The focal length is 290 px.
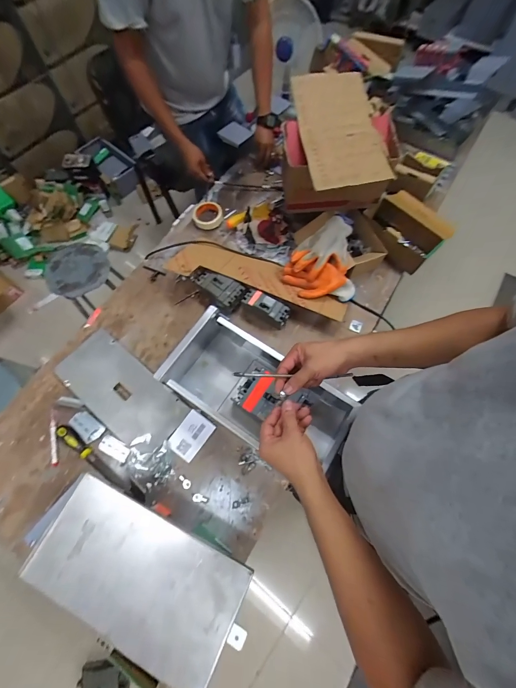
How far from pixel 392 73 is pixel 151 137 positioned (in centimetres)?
134.5

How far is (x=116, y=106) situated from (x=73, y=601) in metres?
1.728

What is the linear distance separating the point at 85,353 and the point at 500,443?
2.743 feet

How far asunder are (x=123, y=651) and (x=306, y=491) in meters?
0.460

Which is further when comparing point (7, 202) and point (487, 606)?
point (7, 202)

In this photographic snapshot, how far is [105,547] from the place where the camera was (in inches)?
21.88

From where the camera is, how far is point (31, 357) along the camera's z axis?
5.296ft

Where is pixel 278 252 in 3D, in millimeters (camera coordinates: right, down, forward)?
(64, -285, 892)

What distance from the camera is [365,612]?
1.006 ft

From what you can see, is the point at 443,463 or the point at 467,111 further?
the point at 467,111

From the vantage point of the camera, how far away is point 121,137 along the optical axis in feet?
4.679

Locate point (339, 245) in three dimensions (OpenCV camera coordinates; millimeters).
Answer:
(233, -282, 819)

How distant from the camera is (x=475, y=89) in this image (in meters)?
0.961

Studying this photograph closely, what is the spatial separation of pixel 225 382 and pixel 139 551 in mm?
392

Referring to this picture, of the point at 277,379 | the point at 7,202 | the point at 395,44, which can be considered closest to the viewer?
the point at 277,379

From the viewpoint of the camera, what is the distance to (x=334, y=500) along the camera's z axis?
1.218 ft

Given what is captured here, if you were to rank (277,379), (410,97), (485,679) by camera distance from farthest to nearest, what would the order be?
(410,97) > (277,379) > (485,679)

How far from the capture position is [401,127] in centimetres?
107.6

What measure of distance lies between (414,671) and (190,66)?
4.486 feet

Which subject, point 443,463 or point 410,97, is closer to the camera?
point 443,463

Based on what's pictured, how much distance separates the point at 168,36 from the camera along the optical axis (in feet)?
2.578

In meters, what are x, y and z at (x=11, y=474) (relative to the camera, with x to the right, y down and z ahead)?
(-0.594, 0.315, 0.688)

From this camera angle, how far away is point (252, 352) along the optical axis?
78.8 centimetres
